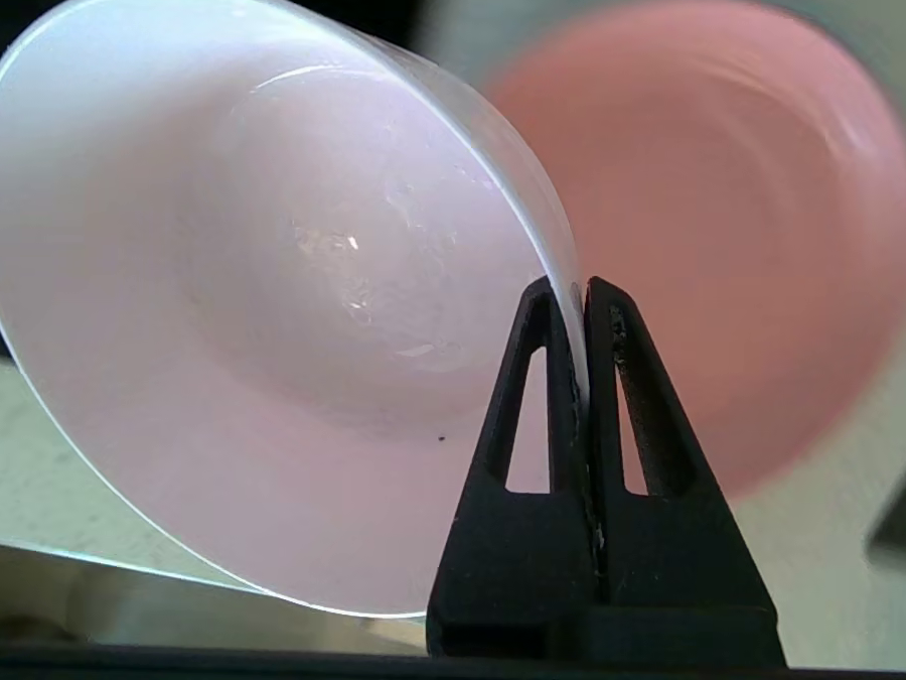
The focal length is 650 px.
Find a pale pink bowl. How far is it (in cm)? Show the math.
Position in the image: (707, 124)
Edges: (623, 6), (864, 388)
Apparent size = √((864 - 623)² + (388 - 6)²) = 452 px
Actual size ≈ 19.4 cm
Depth = focal length × actual size / apparent size = 650 × 19.4 / 452 = 27.9 cm
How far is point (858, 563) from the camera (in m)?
0.36
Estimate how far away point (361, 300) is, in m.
0.19
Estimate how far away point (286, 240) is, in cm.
18.8
